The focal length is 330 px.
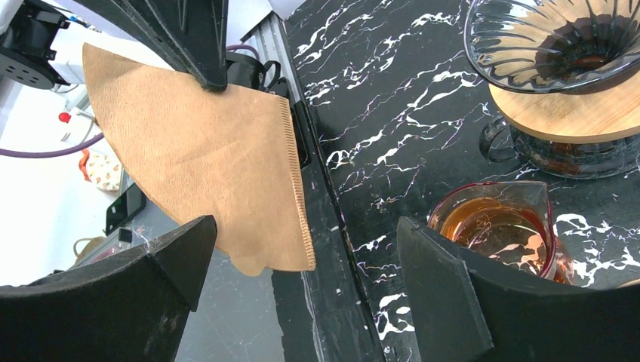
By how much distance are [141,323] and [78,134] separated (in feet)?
2.77

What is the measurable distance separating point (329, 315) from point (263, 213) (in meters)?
0.26

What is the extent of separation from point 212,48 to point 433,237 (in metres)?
0.15

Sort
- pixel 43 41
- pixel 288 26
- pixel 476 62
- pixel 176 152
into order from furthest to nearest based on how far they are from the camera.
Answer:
1. pixel 288 26
2. pixel 43 41
3. pixel 476 62
4. pixel 176 152

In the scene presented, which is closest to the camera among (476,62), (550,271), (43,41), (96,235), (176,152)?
(176,152)

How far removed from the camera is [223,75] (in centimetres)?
18.1

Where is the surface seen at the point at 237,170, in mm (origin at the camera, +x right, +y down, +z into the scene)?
(-43, -7, 168)

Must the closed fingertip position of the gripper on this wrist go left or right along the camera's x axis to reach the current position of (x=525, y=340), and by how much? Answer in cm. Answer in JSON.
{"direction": "right", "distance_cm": 4.5}

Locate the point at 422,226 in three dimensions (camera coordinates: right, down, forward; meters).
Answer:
(0.039, 0.016, 0.126)

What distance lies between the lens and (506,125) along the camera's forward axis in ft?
0.84

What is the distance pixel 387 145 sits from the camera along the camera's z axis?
0.41 m

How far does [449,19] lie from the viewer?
423mm

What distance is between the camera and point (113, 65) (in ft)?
0.48

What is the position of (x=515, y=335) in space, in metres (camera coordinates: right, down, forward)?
(0.037, 0.029, 0.061)

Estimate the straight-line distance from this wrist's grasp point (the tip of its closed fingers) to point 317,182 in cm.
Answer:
31.4

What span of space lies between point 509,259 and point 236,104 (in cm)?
26.9

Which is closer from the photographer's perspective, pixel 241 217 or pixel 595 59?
pixel 241 217

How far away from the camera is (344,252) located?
1.313 ft

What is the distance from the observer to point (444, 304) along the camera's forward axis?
0.09 meters

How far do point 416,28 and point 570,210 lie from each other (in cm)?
30.4

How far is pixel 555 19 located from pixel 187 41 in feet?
0.81

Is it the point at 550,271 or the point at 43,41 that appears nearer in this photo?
the point at 550,271

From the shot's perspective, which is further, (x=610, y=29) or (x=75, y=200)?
(x=75, y=200)

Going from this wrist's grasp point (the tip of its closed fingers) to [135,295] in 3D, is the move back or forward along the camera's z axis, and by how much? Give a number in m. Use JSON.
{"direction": "back", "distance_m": 0.064}

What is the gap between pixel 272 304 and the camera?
0.43m

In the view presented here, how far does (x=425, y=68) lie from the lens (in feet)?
1.37

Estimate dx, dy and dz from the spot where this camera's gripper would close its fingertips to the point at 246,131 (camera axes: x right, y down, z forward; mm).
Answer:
(-33, -47, 32)
